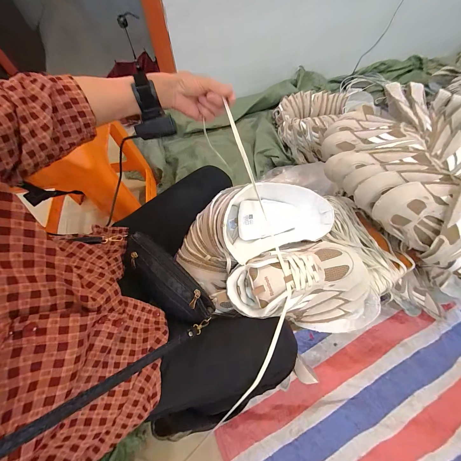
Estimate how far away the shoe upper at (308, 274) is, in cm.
39.7
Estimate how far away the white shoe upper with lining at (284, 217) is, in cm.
44.2
